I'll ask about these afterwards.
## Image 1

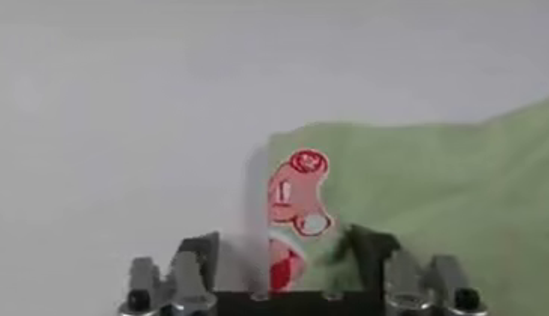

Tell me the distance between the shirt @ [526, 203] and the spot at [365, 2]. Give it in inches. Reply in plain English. The shirt @ [526, 203] and the spot at [365, 2] are 11.5 in apart.
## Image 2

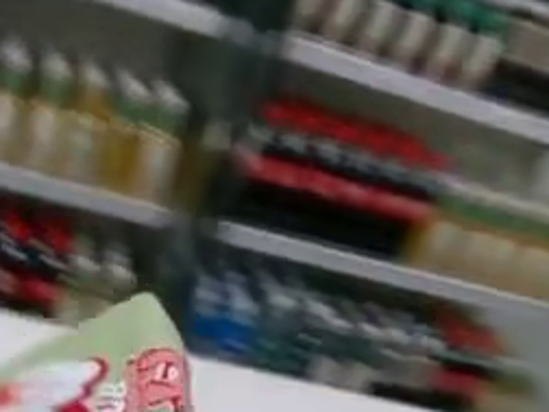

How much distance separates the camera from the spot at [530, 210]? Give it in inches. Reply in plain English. The spot at [530, 210] appears at a camera distance of 64.8 in.
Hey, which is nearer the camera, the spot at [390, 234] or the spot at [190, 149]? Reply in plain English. Out of the spot at [390, 234] and the spot at [190, 149], closest to the camera is the spot at [190, 149].
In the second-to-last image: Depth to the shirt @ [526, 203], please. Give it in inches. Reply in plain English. Seen from the camera, the shirt @ [526, 203] lies at a depth of 11.1 in.
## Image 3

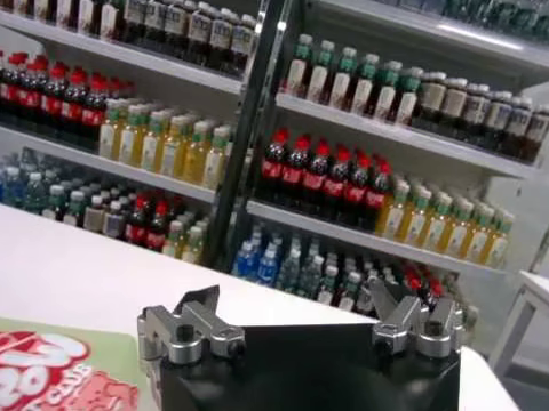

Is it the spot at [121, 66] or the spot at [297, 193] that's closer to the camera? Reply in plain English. In the depth comparison of the spot at [121, 66] and the spot at [297, 193], the closer one is the spot at [297, 193].
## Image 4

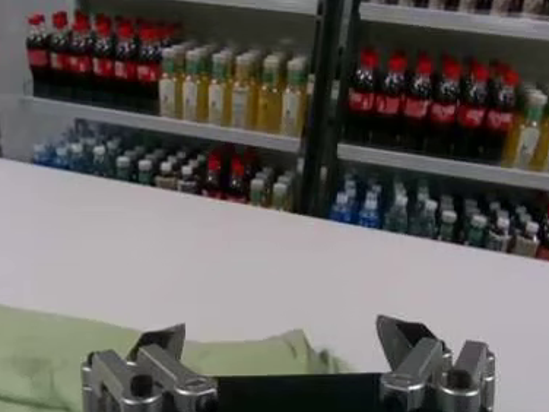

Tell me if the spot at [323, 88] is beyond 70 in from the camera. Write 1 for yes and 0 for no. 0
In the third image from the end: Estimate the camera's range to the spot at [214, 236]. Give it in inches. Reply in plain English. Looking through the camera, the spot at [214, 236] is about 52.4 in away.
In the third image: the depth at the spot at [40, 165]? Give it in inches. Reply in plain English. The distance from the camera to the spot at [40, 165] is 57.4 in.
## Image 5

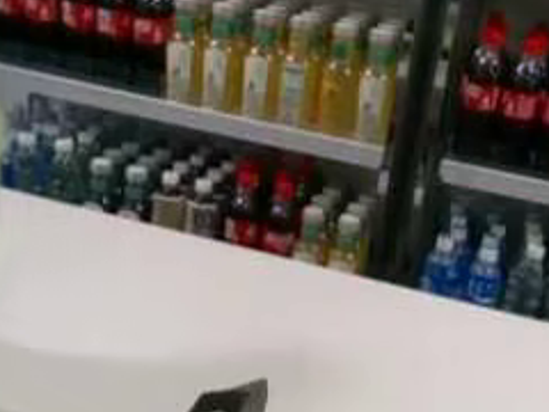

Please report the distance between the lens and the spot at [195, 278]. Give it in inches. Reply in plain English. Looking through the camera, the spot at [195, 278] is about 24.6 in away.
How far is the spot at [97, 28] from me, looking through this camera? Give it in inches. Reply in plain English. The distance between the lens and the spot at [97, 28] is 58.5 in.
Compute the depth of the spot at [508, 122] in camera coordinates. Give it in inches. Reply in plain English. The camera is separated from the spot at [508, 122] by 51.0 in.
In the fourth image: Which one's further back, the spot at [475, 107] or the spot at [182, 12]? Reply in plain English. Comparing the spot at [475, 107] with the spot at [182, 12], the object at greater depth is the spot at [182, 12].
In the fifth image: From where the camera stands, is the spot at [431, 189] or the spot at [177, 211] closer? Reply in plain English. Comparing the spot at [431, 189] and the spot at [177, 211], the smaller distance from the camera belongs to the spot at [431, 189].
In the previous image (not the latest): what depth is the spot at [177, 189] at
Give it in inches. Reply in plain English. The scene depth at the spot at [177, 189] is 58.9 in.
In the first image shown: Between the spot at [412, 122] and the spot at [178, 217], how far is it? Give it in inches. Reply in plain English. The actual distance between the spot at [178, 217] and the spot at [412, 122] is close to 6.7 in.
